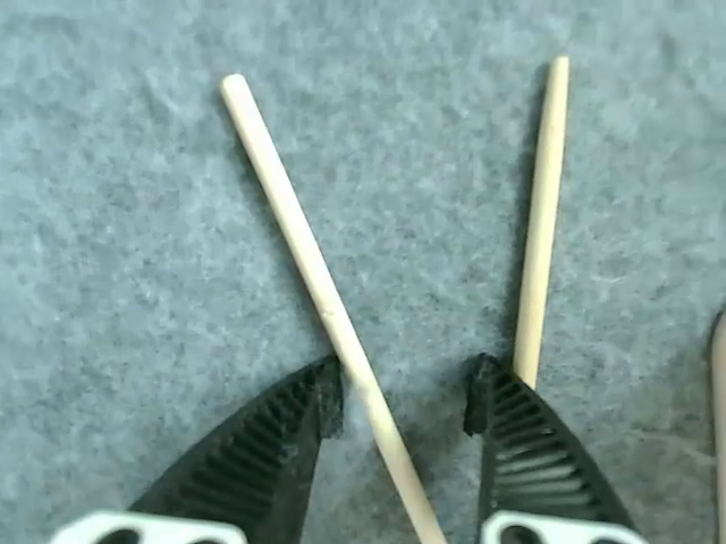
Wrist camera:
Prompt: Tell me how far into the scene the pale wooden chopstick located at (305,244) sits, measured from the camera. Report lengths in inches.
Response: 4.4in.

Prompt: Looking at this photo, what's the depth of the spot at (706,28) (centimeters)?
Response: 12.3cm.

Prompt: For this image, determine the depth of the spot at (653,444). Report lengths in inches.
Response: 5.3in.

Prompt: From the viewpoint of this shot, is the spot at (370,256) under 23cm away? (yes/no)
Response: Yes.

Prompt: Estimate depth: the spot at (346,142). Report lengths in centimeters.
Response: 11.4cm.

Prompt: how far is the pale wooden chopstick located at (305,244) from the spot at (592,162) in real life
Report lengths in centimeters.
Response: 7.1cm.

